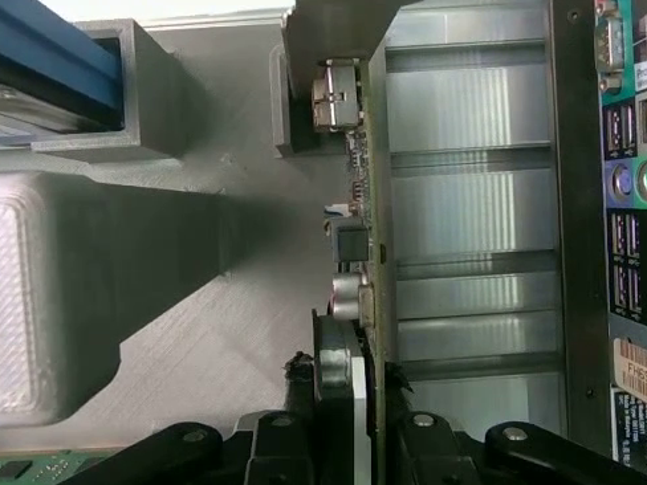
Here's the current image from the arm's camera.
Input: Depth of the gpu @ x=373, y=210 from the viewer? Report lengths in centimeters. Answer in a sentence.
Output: The gpu @ x=373, y=210 lies at roughly 12.4 cm from the camera.
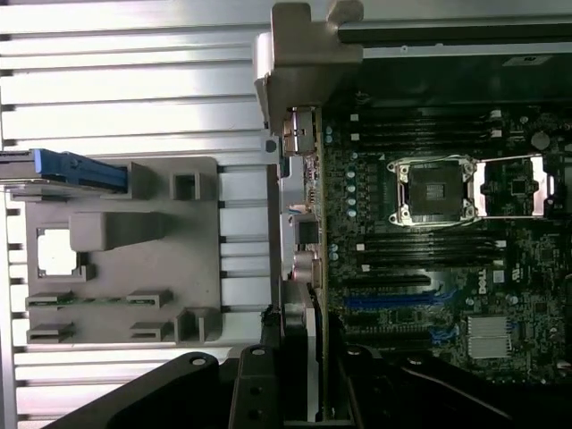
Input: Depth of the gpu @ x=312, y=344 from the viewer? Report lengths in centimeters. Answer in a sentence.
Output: The gpu @ x=312, y=344 lies at roughly 11.9 cm from the camera.
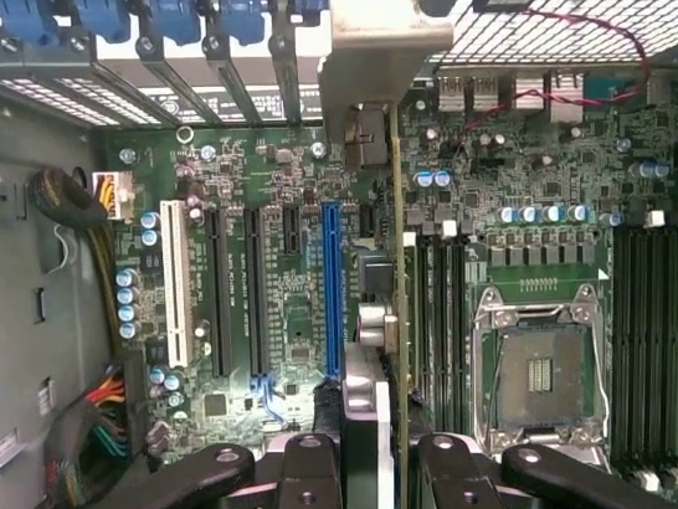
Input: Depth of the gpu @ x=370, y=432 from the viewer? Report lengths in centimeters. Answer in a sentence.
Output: The gpu @ x=370, y=432 lies at roughly 11.4 cm from the camera.
